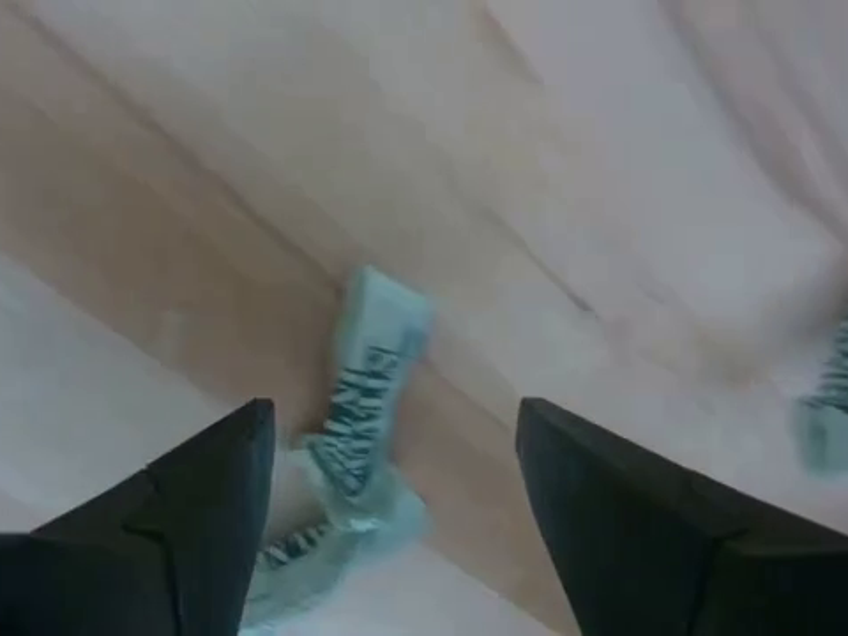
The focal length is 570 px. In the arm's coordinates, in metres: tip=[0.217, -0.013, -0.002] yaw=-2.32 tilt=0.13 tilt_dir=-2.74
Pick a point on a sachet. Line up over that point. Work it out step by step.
Sachet: pixel (366, 398)
Spot straight below the gripper: (389, 391)
Gap right in the picture ≈ -0.005 m
Gap up in the picture ≈ -0.002 m
Picture right, in the arm's axes = (cos(yaw), sin(yaw)) = (cos(-2.32), sin(-2.32)) = (-0.681, -0.732)
Picture up, in the arm's axes = (-sin(yaw), cos(yaw)) = (0.732, -0.681)
Move = gap right × picture right + gap up × picture up = -0.005 × (-0.681, -0.732) + (-0.002) × (0.732, -0.681) = (0.002, 0.005) m
New position = tip + move = (0.217, -0.013) + (0.002, 0.005) = (0.219, -0.008) m
Length of the move = √(0.002² + 0.005²) = 0.005 m
Lined up before moving (within 0.02 m)? 0.005 < 0.02, so yes
